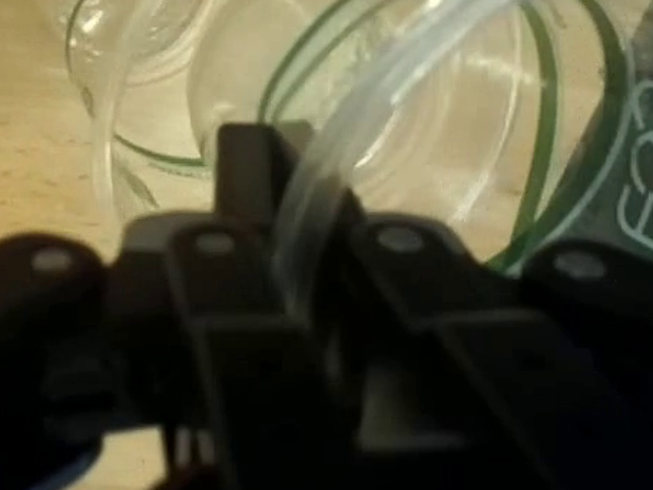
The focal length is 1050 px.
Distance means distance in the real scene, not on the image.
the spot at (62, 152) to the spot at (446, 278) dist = 0.20 m
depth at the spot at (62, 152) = 0.31 m
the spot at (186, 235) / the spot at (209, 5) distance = 0.18 m
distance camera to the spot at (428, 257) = 0.13 m
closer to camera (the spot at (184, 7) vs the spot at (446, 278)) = the spot at (446, 278)
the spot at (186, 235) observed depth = 0.13 m
